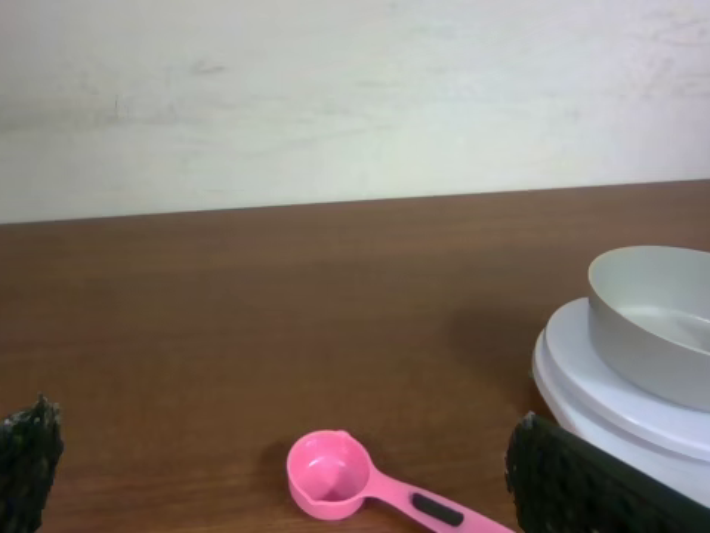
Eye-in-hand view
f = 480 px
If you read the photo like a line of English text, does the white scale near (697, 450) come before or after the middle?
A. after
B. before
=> A
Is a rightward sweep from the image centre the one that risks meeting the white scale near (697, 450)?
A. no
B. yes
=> B
